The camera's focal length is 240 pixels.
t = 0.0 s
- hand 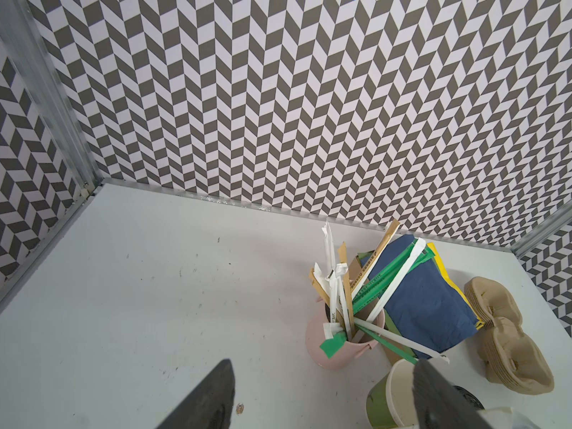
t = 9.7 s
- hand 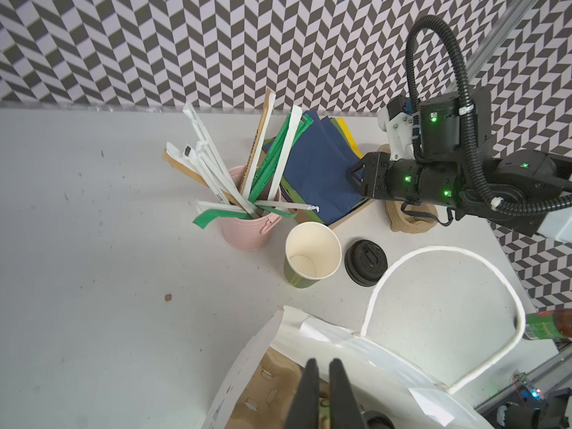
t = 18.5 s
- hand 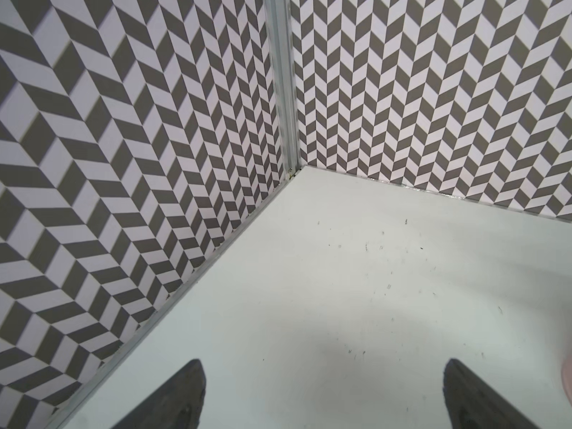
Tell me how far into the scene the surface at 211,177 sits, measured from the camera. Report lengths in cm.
40.2 cm.

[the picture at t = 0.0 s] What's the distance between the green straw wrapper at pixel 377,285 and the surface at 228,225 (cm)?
33.4 cm.

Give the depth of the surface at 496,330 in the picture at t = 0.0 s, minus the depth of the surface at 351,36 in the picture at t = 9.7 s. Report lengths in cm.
-13.4 cm.

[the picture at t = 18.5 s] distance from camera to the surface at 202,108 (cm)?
35.9 cm.

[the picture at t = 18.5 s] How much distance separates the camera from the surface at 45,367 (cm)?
26.5 cm.

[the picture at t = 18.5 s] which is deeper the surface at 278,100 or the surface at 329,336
The surface at 278,100.

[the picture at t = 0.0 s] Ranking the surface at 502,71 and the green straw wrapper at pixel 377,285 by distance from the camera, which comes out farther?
The surface at 502,71.

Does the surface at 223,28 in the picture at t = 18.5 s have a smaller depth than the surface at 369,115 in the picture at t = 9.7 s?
Yes.

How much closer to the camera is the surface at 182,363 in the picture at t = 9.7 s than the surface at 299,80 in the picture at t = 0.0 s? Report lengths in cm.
6.5 cm.

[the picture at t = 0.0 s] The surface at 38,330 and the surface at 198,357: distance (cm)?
20.9 cm.

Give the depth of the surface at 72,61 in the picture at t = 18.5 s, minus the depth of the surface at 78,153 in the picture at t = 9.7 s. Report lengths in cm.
-25.0 cm.

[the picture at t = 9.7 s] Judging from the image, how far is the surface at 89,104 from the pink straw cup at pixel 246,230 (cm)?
41.8 cm.

